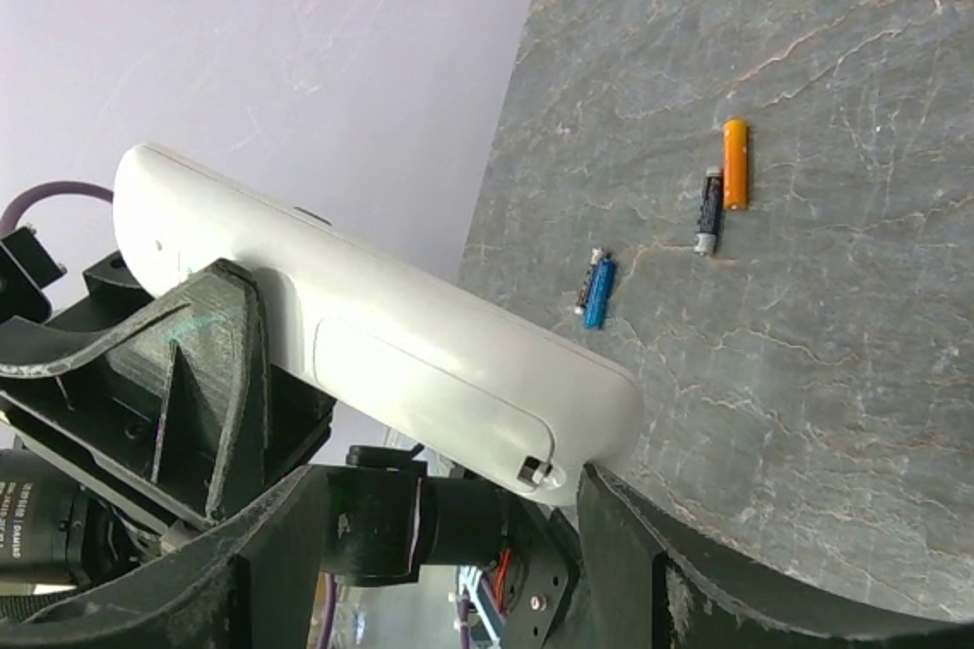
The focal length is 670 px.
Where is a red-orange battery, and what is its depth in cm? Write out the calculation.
Location: (733, 196)
Endpoints: (736, 119), (736, 208)
Apparent span = 208 - 119 = 89 px
True span ≈ 4.4 cm
Distance from the camera = focal length · true span / apparent span = 670 · 4.4 / 89 = 33.1 cm
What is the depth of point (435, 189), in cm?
67.7
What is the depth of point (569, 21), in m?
0.503
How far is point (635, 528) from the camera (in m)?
0.104
